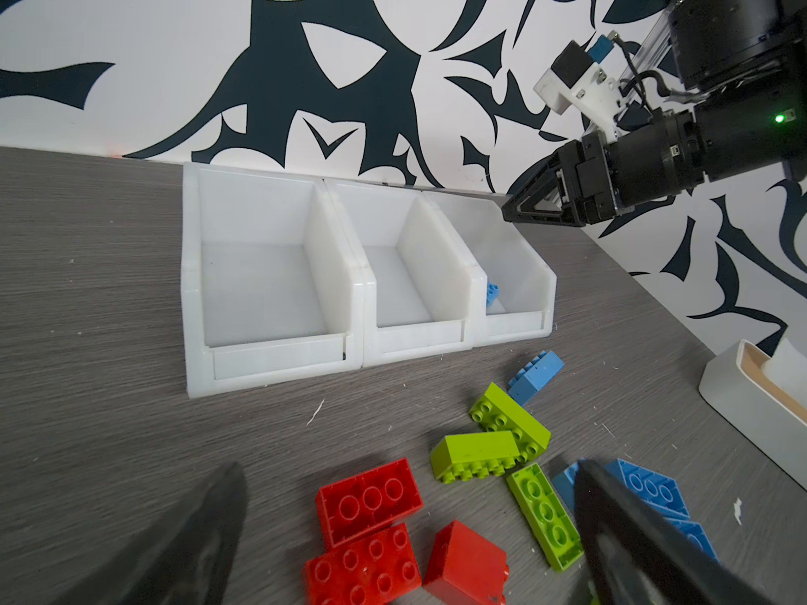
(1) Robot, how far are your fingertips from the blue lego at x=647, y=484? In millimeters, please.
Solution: About 333 millimeters.
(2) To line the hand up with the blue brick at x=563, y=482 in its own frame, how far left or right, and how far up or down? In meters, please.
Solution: Right 0.137 meters / down 0.182 meters.
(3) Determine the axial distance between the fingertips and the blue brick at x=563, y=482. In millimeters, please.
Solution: About 127 millimeters.
